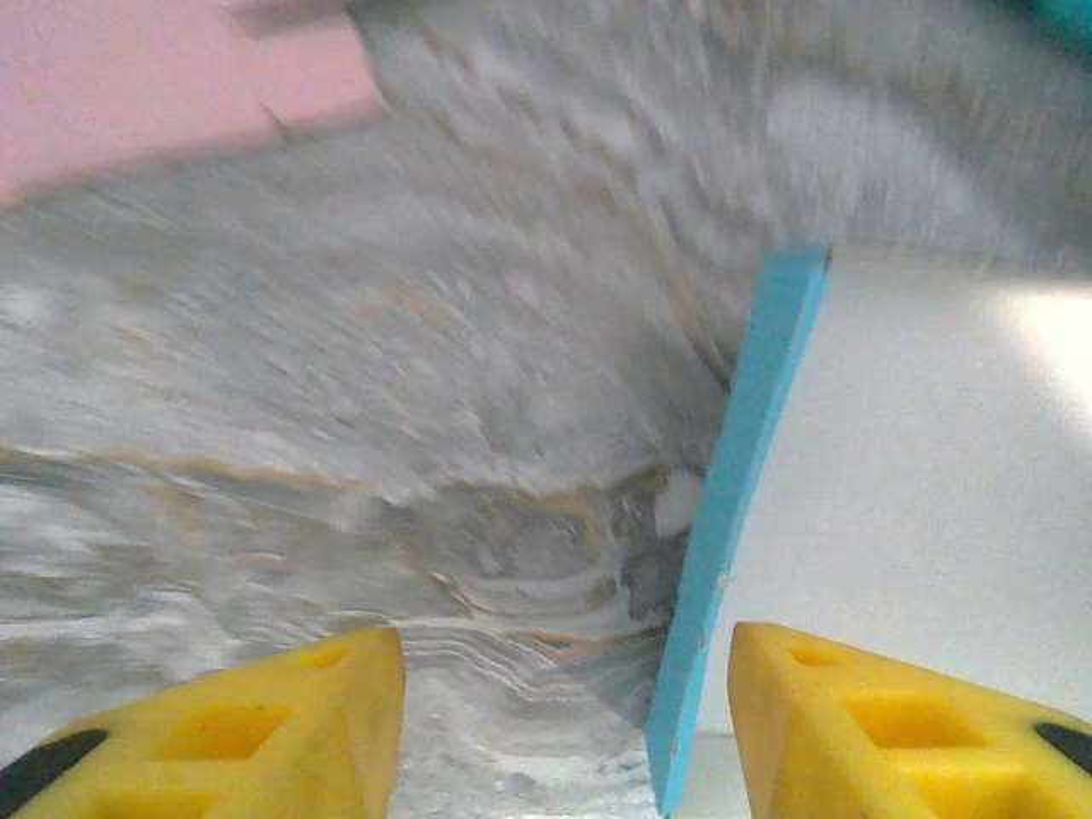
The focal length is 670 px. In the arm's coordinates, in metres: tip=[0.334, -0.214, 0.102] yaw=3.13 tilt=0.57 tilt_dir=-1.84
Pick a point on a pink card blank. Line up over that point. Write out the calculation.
Pink card blank: at (111, 84)
Spot straight below the gripper: (511, 574)
Error right in the image ≈ -0.102 m
Error up in the image ≈ 0.123 m
Image right, in the arm's axes = (cos(yaw), sin(yaw)) = (cos(3.13), sin(3.13)) = (-1.000, 0.012)
Image up, in the arm's axes = (-sin(yaw), cos(yaw)) = (-0.012, -1.000)
Move = error right × image right + error up × image up = -0.102 × (-1.000, 0.012) + 0.123 × (-0.012, -1.000) = (0.101, -0.124) m
Goal = tip + move = (0.334, -0.214) + (0.101, -0.124) = (0.435, -0.338) m
Distance to move = √(0.101² + (-0.124)²) = 0.160 m
Lined up already (within 0.02 m)? 0.160 ≥ 0.02, so no
